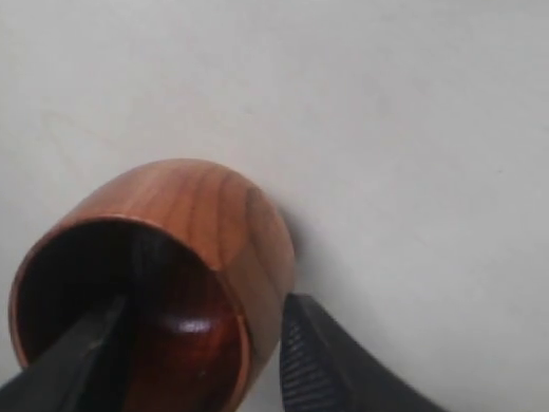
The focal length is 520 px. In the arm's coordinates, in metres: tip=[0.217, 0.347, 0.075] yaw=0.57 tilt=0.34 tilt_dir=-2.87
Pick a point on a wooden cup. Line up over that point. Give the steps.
Wooden cup: at (195, 225)
Going straight down, the gripper lands at: (274, 225)
Gap right in the picture ≈ -0.006 m
Gap up in the picture ≈ 0.022 m
Picture right, in the arm's axes = (cos(yaw), sin(yaw)) = (cos(0.57), sin(0.57)) = (0.842, 0.540)
Picture up, in the arm's axes = (-sin(yaw), cos(yaw)) = (-0.540, 0.842)
Move = gap right × picture right + gap up × picture up = -0.006 × (0.842, 0.540) + 0.022 × (-0.540, 0.842) = (-0.017, 0.015) m
Goal = tip + move = (0.217, 0.347) + (-0.017, 0.015) = (0.200, 0.362) m
Length of the move = √((-0.017)² + 0.015²) = 0.023 m
Already lined up (within 0.02 m)? 0.023 ≥ 0.02, so no
